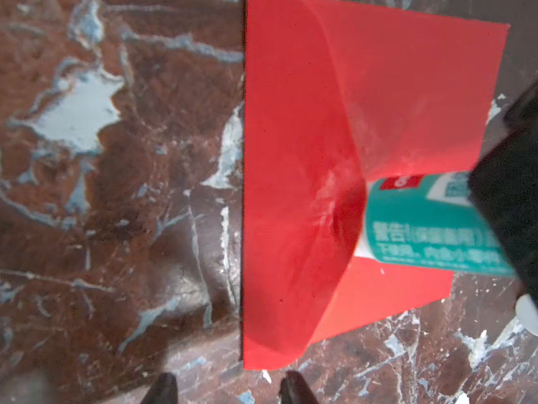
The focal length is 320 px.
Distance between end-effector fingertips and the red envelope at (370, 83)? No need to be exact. 0.10 metres, roughly.
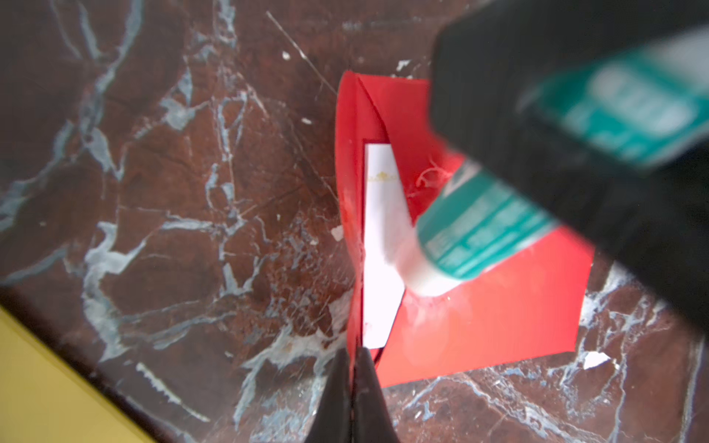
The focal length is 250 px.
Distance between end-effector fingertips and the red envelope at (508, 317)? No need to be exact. 0.07 metres, roughly.
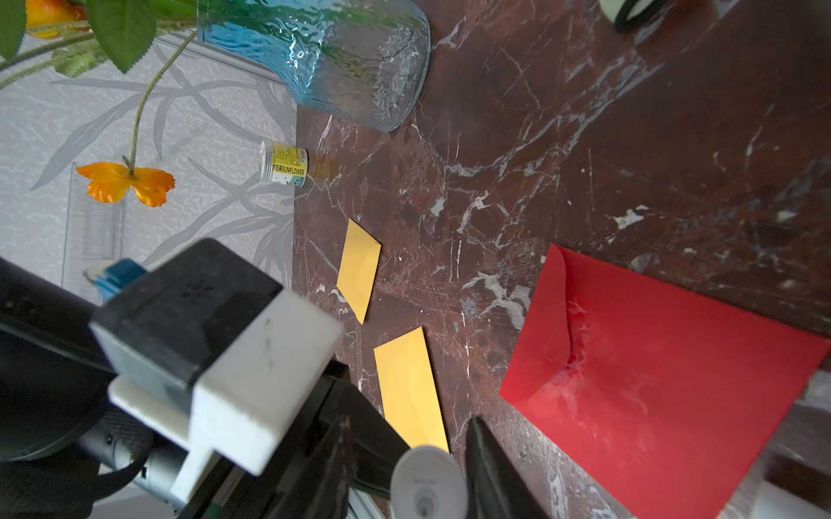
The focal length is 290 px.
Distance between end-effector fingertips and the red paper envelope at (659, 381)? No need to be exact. 0.13 metres, roughly.
